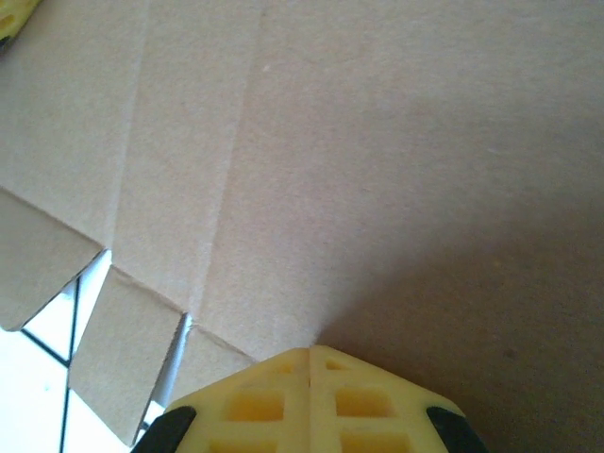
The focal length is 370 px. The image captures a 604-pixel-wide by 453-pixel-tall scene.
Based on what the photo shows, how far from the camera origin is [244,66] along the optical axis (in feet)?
0.36

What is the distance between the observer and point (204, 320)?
0.12 m

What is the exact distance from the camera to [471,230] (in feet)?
0.26

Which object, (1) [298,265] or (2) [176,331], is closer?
(1) [298,265]

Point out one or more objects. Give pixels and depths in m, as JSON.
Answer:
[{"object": "cardboard", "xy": [396, 142], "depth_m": 0.086}]

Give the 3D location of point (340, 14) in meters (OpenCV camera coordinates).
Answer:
(0.010, -0.054, 0.093)

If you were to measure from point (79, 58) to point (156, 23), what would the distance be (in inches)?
1.94

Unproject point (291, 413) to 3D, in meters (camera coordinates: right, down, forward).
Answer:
(-0.002, 0.030, 0.061)

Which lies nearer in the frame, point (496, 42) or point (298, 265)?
point (496, 42)

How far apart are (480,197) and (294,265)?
0.05m

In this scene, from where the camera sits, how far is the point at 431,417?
5.9cm

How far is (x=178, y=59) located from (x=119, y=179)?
0.05 meters

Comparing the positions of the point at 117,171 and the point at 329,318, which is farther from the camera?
the point at 117,171

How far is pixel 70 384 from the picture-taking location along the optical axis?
15.9 cm

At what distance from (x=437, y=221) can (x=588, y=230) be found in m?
0.03

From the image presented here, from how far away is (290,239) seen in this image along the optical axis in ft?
0.34

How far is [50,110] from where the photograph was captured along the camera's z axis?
169 millimetres

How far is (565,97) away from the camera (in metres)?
0.07
